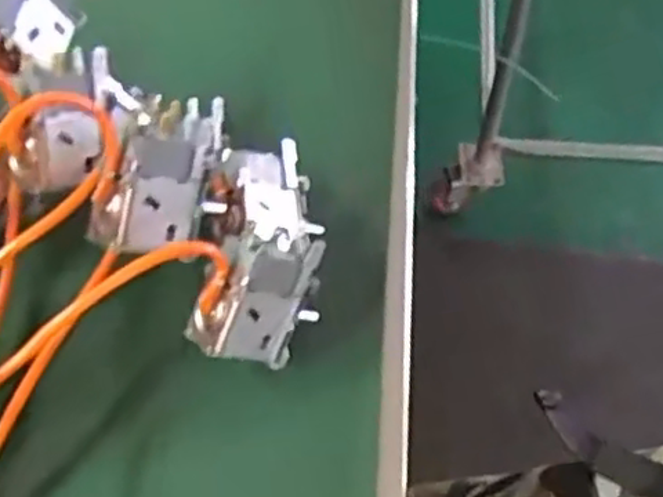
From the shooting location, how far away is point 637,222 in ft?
4.489

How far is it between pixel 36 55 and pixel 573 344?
1.153 m

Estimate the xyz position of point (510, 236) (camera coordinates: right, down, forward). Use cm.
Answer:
(27.6, -1.8, 137.1)

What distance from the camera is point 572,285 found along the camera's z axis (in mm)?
1371

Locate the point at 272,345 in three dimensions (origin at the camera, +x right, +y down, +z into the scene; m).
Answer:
(-0.024, 0.039, 0.350)

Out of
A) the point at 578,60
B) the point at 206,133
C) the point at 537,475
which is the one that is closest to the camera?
the point at 206,133

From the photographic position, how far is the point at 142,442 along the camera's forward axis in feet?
1.123

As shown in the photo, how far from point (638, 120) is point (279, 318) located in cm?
127.0

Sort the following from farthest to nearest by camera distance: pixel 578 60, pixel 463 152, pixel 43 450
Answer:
1. pixel 578 60
2. pixel 463 152
3. pixel 43 450

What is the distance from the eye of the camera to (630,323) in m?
1.365

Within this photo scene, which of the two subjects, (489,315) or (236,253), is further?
(489,315)

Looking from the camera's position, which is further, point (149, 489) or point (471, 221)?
point (471, 221)

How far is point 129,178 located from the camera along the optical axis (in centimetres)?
31.3

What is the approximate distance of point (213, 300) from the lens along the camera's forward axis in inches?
13.12

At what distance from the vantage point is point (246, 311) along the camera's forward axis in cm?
33.3

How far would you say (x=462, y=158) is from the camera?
133.2 cm

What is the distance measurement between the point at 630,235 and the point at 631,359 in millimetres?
190

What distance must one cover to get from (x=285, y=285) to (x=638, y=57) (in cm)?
132.4

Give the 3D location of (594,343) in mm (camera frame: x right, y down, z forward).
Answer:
(403, 146, 1369)

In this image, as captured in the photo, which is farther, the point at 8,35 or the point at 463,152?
the point at 463,152

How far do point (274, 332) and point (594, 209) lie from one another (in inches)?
43.86

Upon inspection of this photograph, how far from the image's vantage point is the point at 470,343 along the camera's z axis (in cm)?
137.4

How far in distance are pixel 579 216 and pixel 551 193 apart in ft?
0.178
